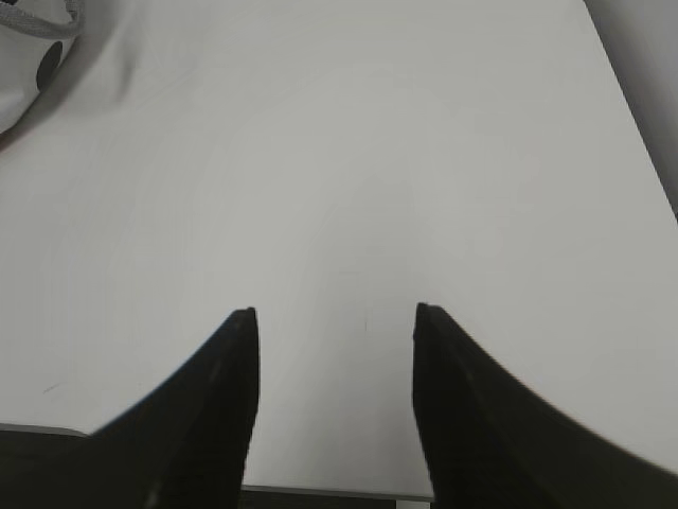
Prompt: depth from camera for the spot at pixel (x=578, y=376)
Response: 0.352 m

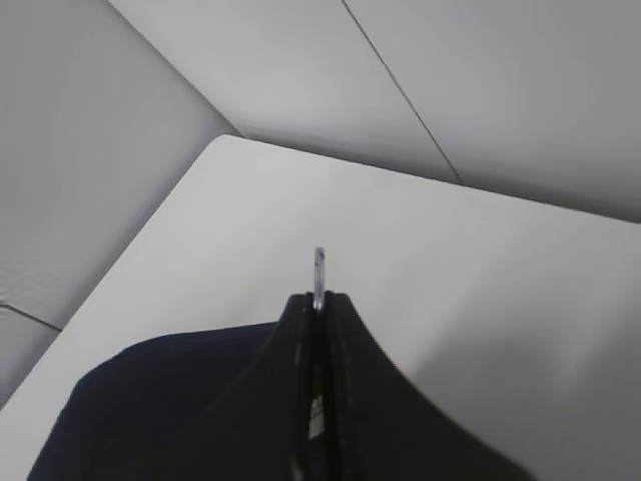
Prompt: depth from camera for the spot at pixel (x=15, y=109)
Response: 0.610 m

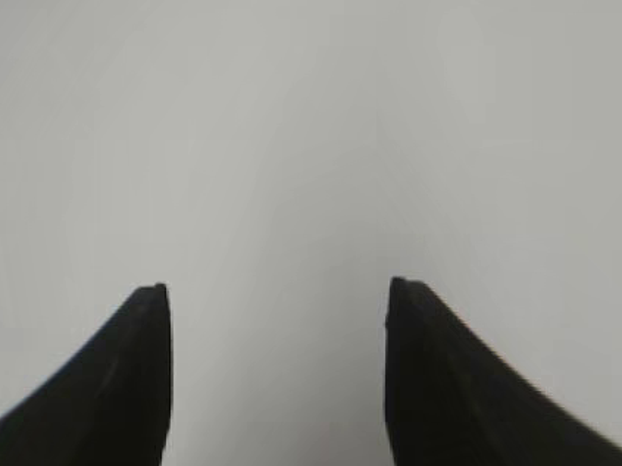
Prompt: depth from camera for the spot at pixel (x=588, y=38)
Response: 0.429 m

